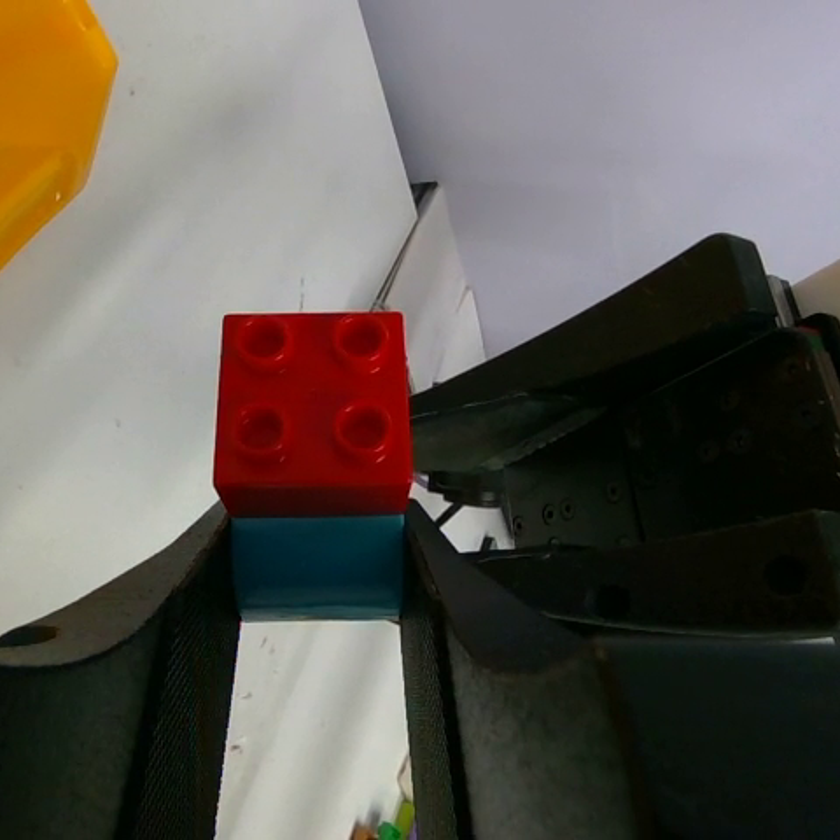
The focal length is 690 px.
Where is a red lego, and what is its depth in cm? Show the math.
Pixel: (312, 441)
Opposite edges: (312, 314), (312, 515)
Apparent size = 515 - 314 = 201 px
True size ≈ 3.4 cm
Distance = focal length * true size / apparent size = 690 * 3.4 / 201 = 11.7 cm
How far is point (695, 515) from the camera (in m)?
0.153
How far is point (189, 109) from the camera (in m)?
0.369
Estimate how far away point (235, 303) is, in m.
0.415
